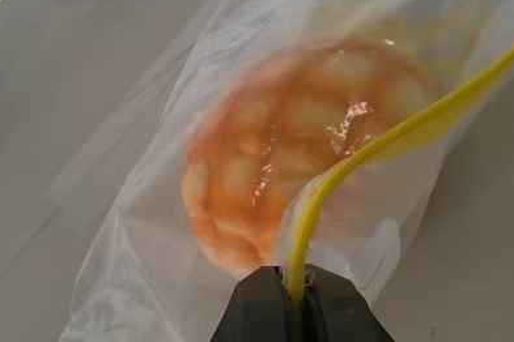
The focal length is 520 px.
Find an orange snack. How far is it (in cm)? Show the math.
Location: (319, 99)
Endpoints: (193, 233), (383, 44)
Size in the image = √((383 - 193)² + (233 - 44)²) = 268 px
Actual size ≈ 8.6 cm
Depth = focal length · actual size / size in the image = 520 · 8.6 / 268 = 16.7 cm
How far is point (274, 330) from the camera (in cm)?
7.2
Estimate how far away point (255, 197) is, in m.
0.150
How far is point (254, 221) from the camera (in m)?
0.147
